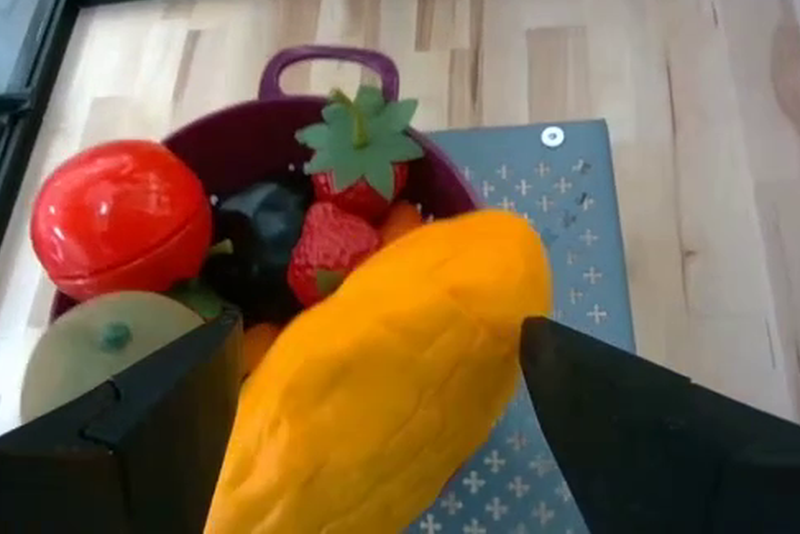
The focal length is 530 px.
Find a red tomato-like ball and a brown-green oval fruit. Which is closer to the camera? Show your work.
Red tomato-like ball: at (120, 217), depth ≈ 16.0 cm
Brown-green oval fruit: at (109, 352), depth ≈ 13.2 cm
Comparison: 13.2 < 16.0
Closer: brown-green oval fruit
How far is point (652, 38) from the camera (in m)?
0.398
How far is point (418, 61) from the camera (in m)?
0.445
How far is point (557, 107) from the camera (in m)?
0.398
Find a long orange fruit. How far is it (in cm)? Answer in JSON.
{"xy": [378, 378], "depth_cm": 11.4}
